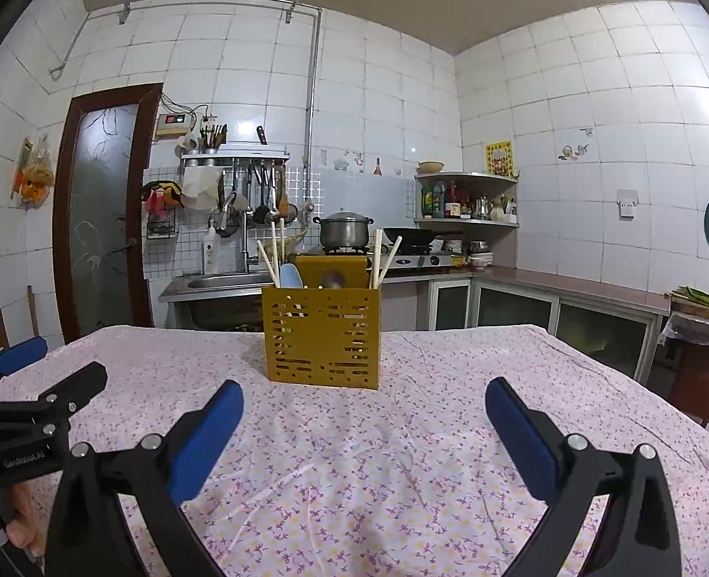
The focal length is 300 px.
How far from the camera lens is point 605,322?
3.024 feet

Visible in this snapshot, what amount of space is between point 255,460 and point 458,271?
1516 mm

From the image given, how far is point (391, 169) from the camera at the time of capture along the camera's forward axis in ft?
6.211

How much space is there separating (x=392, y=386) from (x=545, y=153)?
1.972 meters

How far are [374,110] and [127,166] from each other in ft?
5.218

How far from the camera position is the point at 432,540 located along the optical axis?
137mm

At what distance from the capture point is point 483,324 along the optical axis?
1540 mm

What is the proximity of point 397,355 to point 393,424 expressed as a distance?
0.607ft

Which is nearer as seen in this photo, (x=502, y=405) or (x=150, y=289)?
(x=502, y=405)

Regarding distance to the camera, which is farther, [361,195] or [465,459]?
[361,195]

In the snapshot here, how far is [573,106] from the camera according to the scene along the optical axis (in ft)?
4.017

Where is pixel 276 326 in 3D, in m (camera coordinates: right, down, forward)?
(-0.100, 0.048, 0.369)

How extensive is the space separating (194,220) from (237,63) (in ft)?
3.263

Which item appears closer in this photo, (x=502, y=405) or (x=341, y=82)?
(x=502, y=405)

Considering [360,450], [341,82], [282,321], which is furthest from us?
[341,82]

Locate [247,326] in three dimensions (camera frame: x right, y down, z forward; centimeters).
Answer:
(-43.0, 15.1, 112.1)

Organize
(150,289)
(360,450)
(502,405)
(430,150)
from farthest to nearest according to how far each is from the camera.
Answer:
(430,150) → (150,289) → (360,450) → (502,405)

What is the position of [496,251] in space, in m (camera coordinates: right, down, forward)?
(1.050, -0.276, 2.004)

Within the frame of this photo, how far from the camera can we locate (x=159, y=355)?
1.379ft

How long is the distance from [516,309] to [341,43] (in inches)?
81.14

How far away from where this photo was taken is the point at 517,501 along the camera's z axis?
157mm

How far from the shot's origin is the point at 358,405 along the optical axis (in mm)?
321

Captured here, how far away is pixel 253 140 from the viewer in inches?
56.89
